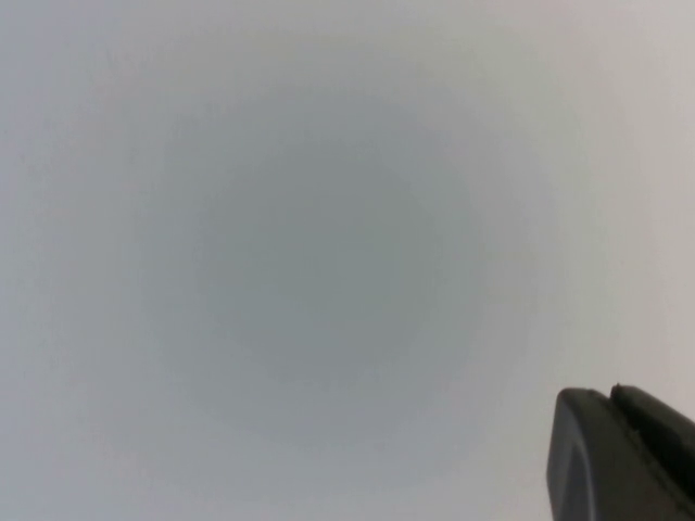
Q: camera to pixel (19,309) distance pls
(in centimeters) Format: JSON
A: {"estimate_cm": 39}
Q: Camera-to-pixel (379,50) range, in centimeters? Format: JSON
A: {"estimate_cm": 39}
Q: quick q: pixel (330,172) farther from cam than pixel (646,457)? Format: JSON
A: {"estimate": true}
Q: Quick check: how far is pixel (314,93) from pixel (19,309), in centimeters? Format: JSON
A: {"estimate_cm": 21}
